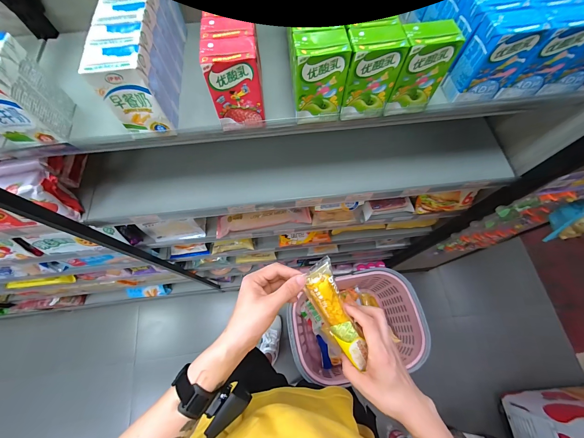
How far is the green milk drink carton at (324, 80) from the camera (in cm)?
34.4
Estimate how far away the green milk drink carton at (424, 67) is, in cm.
34.5
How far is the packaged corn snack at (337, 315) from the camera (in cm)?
39.5
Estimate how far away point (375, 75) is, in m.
0.321
